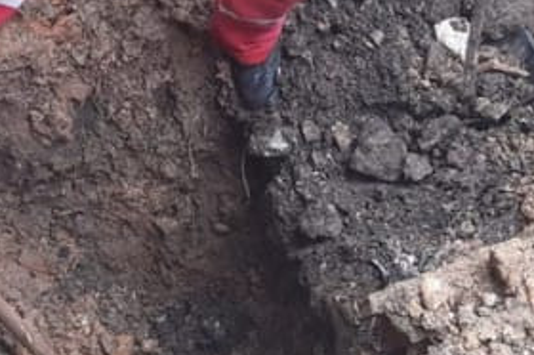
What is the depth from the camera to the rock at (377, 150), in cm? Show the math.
Edges: (386, 121), (367, 179)
Physical size across the line of sight ≈ 21.0 cm
Size in pixels = sqrt((386 - 367)^2 + (179 - 121)^2) = 61 px
Focal length ≈ 1240 px
Distance = focal length * physical size / size in pixels = 1240 * 21.0 / 61 = 426.9 cm
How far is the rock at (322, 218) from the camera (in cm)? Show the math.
Edges: (296, 221), (342, 221)
Physical size across the line of sight ≈ 15.4 cm
Size in pixels = 342 - 296 = 46 px
Distance = focal length * physical size / size in pixels = 1240 * 15.4 / 46 = 415.1 cm
